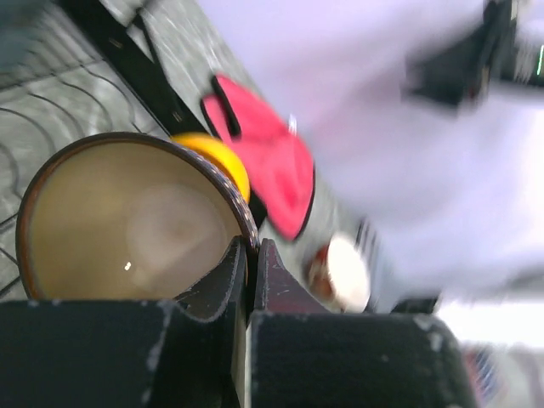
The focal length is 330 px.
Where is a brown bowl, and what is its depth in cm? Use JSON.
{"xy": [129, 217], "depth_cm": 17.0}
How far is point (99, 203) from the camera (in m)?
0.161
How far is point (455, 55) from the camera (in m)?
0.382
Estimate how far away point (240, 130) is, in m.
0.507
